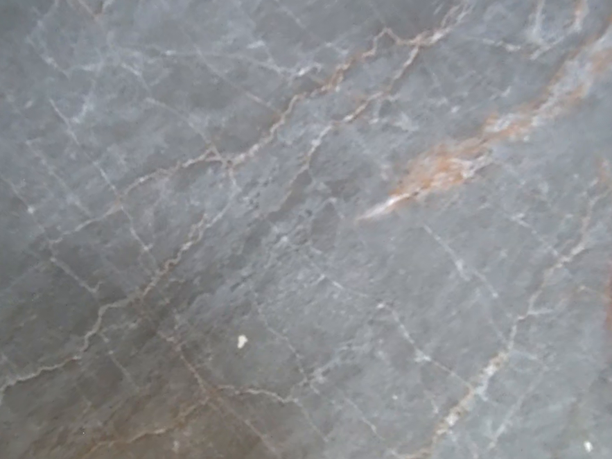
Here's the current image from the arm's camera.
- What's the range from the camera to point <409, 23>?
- 0.136 metres
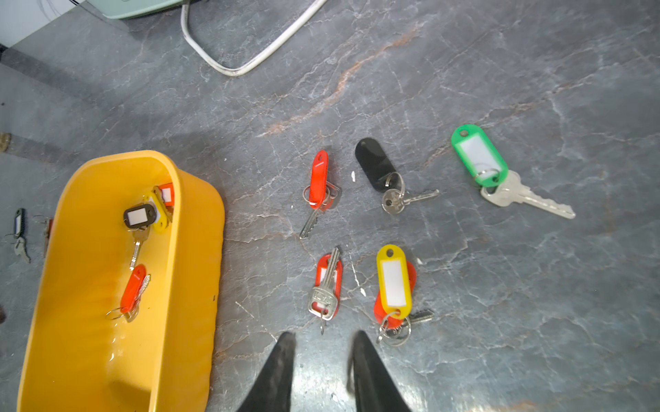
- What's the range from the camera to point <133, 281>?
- 0.262 metres
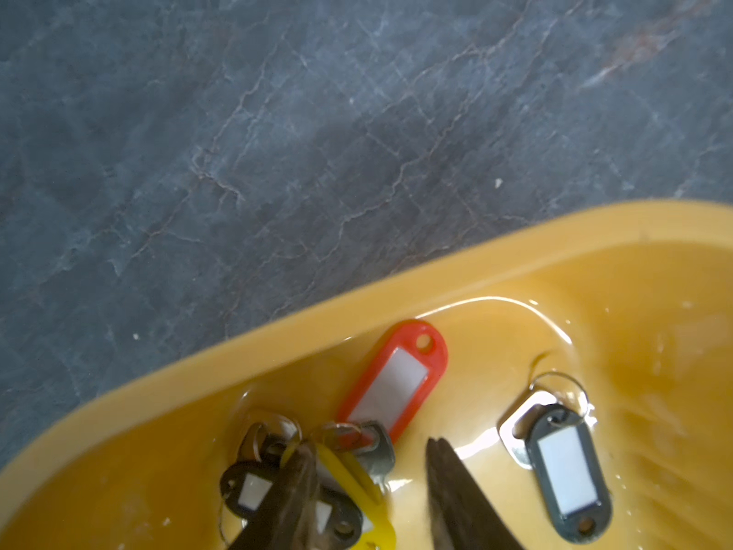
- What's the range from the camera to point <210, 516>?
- 0.104 metres
